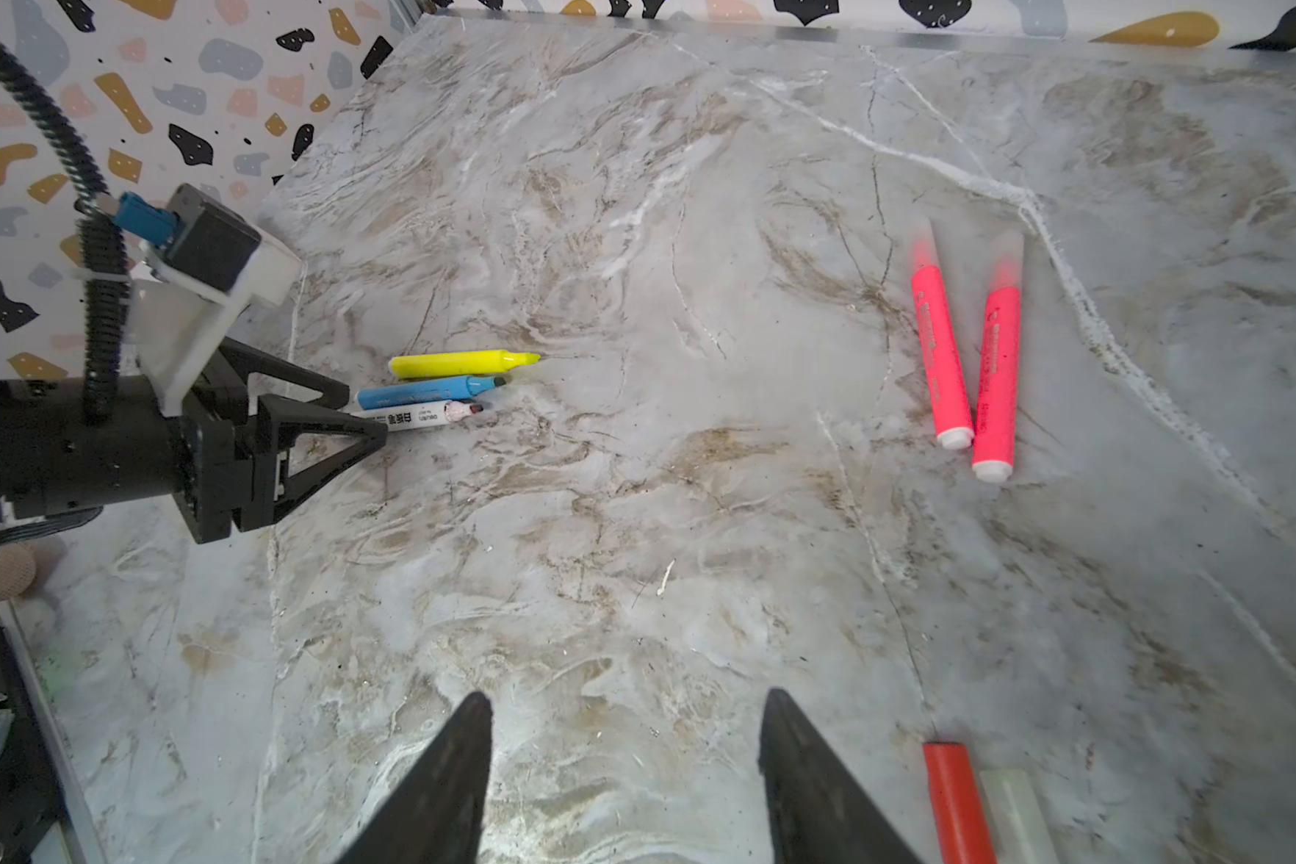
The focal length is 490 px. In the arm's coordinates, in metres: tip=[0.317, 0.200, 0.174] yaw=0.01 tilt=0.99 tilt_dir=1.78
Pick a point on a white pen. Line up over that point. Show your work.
White pen: pixel (419, 415)
Going straight down, the gripper lands at: (728, 721)
Offset right in the image ≈ -0.191 m
Offset up in the image ≈ 0.172 m
Image right, in the arm's axes = (cos(yaw), sin(yaw)) = (cos(0.01), sin(0.01)) = (1.000, 0.010)
Image up, in the arm's axes = (-sin(yaw), cos(yaw)) = (-0.010, 1.000)
Move = offset right * image right + offset up * image up = -0.191 * (1.000, 0.010) + 0.172 * (-0.010, 1.000) = (-0.193, 0.170) m
New position = tip + move = (0.317, 0.200) + (-0.193, 0.170) = (0.124, 0.370) m
Length of the move = sqrt((-0.193)^2 + 0.170^2) = 0.257 m
Lined up to begin with (within 0.02 m)? 0.257 >= 0.02, so no
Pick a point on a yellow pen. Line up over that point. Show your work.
Yellow pen: pixel (487, 360)
Going straight down, the gripper lands at: (728, 721)
Offset right in the image ≈ -0.144 m
Offset up in the image ≈ 0.205 m
Image right, in the arm's axes = (cos(yaw), sin(yaw)) = (cos(0.01), sin(0.01)) = (1.000, 0.010)
Image up, in the arm's axes = (-sin(yaw), cos(yaw)) = (-0.010, 1.000)
Move = offset right * image right + offset up * image up = -0.144 * (1.000, 0.010) + 0.205 * (-0.010, 1.000) = (-0.146, 0.204) m
New position = tip + move = (0.317, 0.200) + (-0.146, 0.204) = (0.171, 0.404) m
Length of the move = sqrt((-0.146)^2 + 0.204^2) = 0.251 m
Lined up to begin with (within 0.02 m)? 0.251 >= 0.02, so no
